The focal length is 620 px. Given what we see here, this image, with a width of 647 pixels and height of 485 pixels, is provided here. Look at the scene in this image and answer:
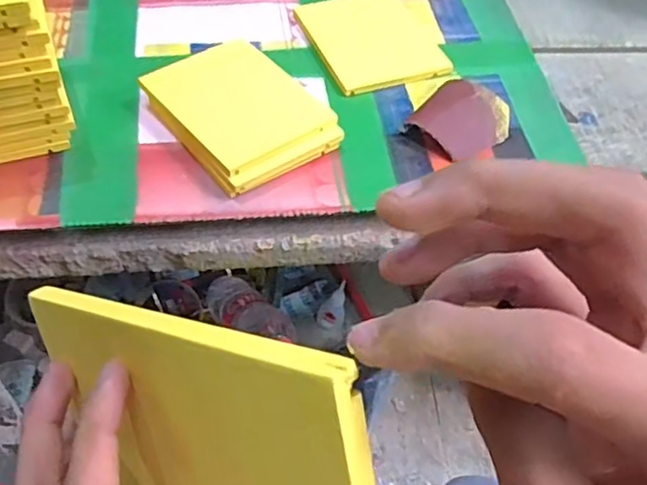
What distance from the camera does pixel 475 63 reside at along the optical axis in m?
0.638

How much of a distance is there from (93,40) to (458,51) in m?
0.363

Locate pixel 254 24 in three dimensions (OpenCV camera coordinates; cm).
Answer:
(-7.4, -22.1, 66.0)

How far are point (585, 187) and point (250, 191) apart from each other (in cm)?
39.2

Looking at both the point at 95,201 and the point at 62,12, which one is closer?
the point at 95,201

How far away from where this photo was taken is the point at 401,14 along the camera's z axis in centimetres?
67.8

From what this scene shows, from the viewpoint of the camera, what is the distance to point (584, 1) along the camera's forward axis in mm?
754

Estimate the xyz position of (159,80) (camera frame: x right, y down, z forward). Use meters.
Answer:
(-0.144, -0.139, 0.544)

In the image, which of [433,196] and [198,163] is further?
[198,163]

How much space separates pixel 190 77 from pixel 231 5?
17.4 centimetres

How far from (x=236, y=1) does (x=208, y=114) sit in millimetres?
224

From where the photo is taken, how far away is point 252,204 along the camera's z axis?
496mm

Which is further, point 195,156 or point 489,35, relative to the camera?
point 489,35

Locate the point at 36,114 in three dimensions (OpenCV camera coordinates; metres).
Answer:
(-0.230, -0.102, 0.489)

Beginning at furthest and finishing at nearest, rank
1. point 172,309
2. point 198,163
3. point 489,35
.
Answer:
point 172,309 > point 489,35 > point 198,163

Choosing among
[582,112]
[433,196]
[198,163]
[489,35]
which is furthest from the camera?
[489,35]

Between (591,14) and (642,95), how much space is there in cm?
14.0

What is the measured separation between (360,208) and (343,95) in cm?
14.1

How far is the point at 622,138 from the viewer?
59.4 centimetres

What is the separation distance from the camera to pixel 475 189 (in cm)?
13.5

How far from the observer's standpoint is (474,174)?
0.442 feet

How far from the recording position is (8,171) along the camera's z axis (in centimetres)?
49.7

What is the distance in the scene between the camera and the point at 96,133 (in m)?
0.537
